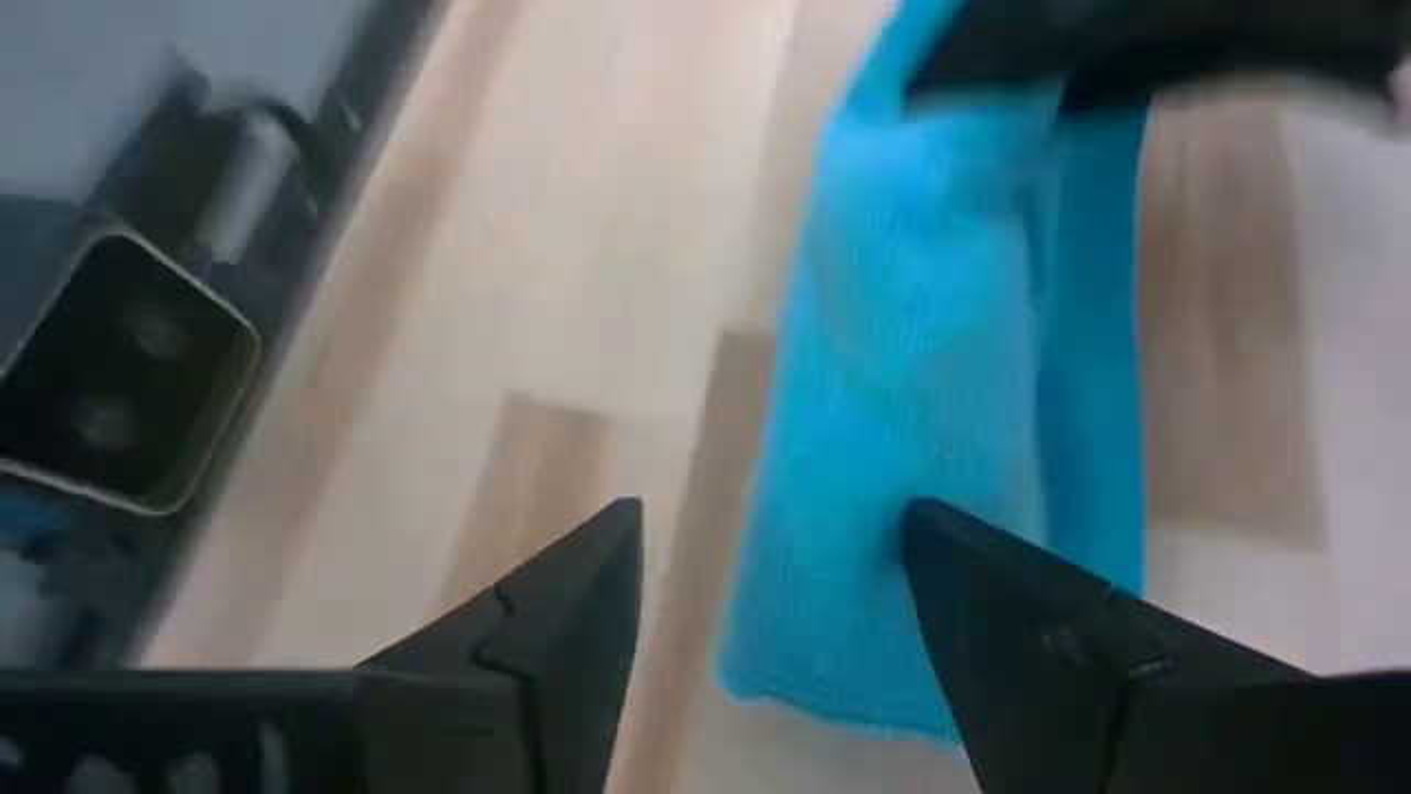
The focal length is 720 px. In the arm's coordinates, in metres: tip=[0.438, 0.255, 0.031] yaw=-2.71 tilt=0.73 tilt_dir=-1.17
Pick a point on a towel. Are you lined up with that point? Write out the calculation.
Towel: pixel (957, 384)
Spot straight below the gripper: (771, 526)
Error right in the image: about 0.032 m
Error up in the image: about 0.024 m
Image right, in the arm's axes = (cos(yaw), sin(yaw)) = (cos(-2.71), sin(-2.71)) = (-0.908, -0.418)
Image up, in the arm's axes = (-sin(yaw), cos(yaw)) = (0.418, -0.908)
Move = error right * image right + error up * image up = 0.032 * (-0.908, -0.418) + 0.024 * (0.418, -0.908) = (-0.019, -0.035) m
Goal = tip + move = (0.438, 0.255) + (-0.019, -0.035) = (0.419, 0.220) m
Distance to move = sqrt((-0.019)^2 + (-0.035)^2) = 0.040 m
Lined up (within 0.02 m)? 0.040 >= 0.02, so no
